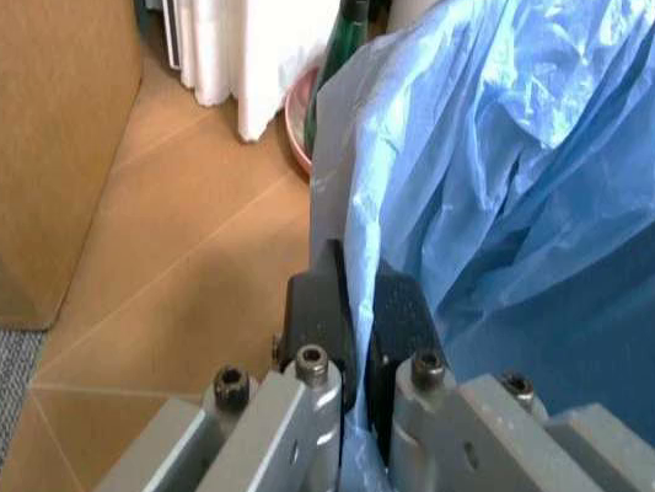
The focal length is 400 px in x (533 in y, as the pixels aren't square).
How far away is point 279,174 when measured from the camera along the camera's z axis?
548 mm

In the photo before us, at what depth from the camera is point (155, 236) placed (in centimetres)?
46.9

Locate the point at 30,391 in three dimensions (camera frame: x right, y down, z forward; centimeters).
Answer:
(-28.4, 10.4, 36.8)

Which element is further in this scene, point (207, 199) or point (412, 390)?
point (207, 199)

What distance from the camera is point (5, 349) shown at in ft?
1.247

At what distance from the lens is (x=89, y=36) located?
16.22 inches

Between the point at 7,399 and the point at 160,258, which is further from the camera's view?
the point at 160,258

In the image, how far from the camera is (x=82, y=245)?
0.439 meters

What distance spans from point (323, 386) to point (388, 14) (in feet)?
2.416

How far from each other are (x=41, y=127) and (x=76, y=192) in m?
0.076

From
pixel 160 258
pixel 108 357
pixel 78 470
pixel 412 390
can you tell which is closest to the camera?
pixel 412 390

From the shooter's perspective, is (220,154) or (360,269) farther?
(220,154)

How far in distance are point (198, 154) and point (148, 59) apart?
16.5 cm

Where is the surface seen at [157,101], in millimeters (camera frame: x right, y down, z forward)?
(-242, -154, 567)

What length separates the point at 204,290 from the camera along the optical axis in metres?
0.449

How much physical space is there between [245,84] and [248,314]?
22.2 cm

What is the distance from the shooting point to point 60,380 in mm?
378

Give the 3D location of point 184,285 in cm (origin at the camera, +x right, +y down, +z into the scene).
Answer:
(-16.2, 3.4, 44.7)

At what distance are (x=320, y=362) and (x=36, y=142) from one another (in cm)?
36.8

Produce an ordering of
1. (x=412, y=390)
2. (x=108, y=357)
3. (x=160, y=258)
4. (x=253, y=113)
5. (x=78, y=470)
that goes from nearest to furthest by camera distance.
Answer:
(x=412, y=390) → (x=78, y=470) → (x=108, y=357) → (x=160, y=258) → (x=253, y=113)

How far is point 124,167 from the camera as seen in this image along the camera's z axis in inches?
19.88

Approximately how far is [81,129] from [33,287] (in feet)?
0.436

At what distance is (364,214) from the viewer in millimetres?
107
